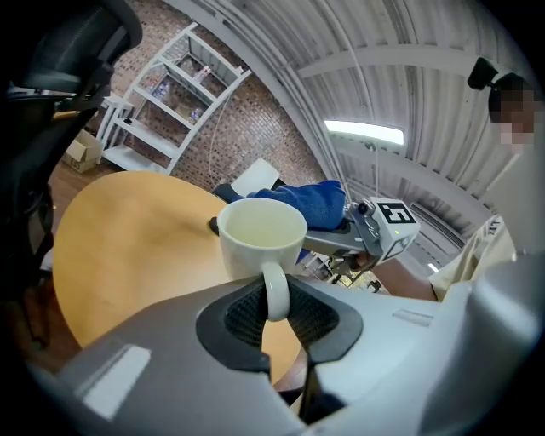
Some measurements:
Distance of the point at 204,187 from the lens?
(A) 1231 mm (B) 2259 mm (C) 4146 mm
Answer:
B
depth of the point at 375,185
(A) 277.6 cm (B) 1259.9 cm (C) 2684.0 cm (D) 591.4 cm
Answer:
A
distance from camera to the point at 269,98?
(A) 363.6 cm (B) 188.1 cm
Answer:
B
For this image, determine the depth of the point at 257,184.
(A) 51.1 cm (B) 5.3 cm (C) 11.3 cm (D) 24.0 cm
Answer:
A
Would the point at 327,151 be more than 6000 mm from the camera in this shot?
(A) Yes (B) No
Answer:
B
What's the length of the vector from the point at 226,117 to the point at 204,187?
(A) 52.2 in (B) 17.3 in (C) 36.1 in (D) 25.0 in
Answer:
A
